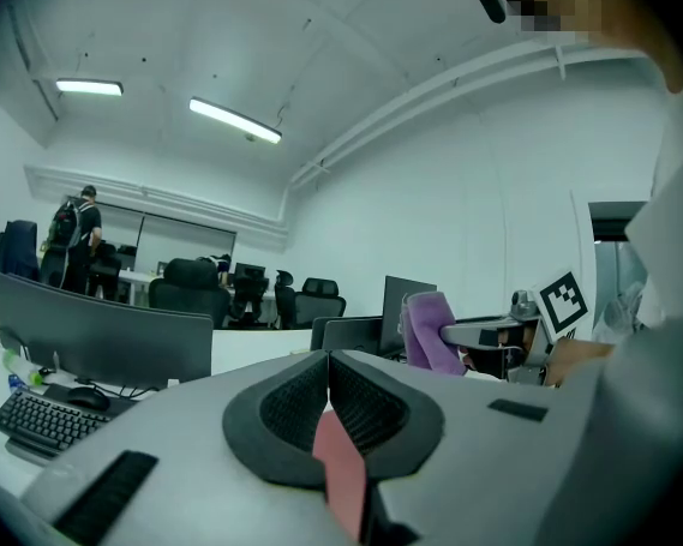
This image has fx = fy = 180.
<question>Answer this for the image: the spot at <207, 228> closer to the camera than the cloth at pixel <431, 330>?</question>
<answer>nope</answer>
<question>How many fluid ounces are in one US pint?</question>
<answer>16 US fluid ounces</answer>
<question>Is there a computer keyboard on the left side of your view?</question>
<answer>Yes, a black keyboard is at the lower left.</answer>
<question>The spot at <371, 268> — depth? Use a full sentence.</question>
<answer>The estimated depth of the spot at <371, 268> from the camera is 1.93 m.</answer>
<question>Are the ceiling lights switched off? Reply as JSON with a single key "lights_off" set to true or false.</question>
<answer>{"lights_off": false}</answer>
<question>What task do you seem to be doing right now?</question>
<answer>I seem to be gripping or handling a flat pinkish piece of material, though its purpose isn't clear.</answer>
